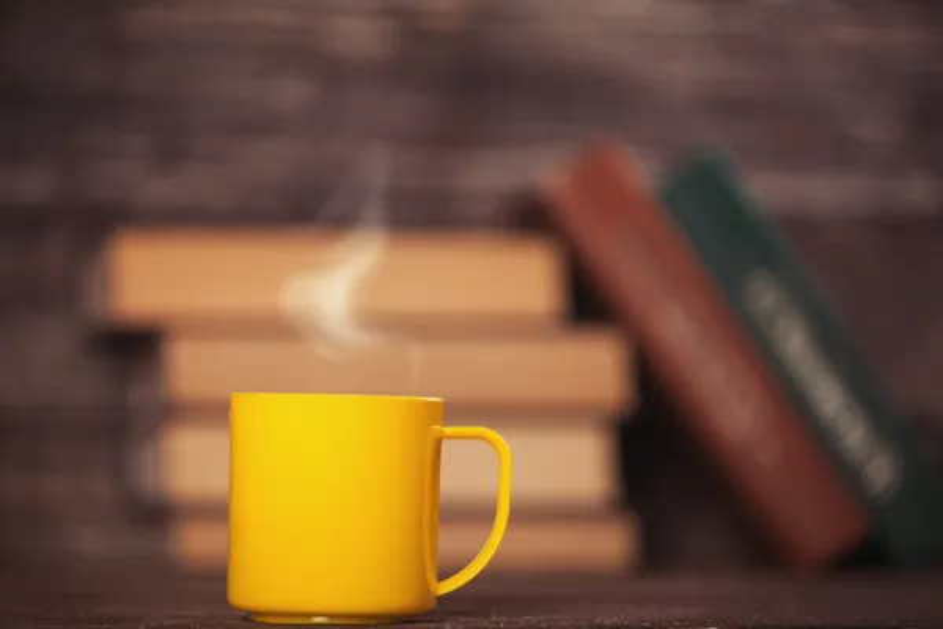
How far back from the lens is the dark red book at (704, 356)?
[A] 97 inches [B] 61 inches [C] 39 inches
=> C
For this photo, is the stack of book at (388, 349) or the mug rim at (338, 395) closer to the camera?
[A] the mug rim [B] the stack of book
=> A
Range to the yellow mug at (343, 507)?
[A] 26 inches [B] 47 inches [C] 84 inches [D] 14 inches
=> A
For this image, determine the depth of the tan book at (321, 274).
[A] 39 inches [B] 67 inches
=> A
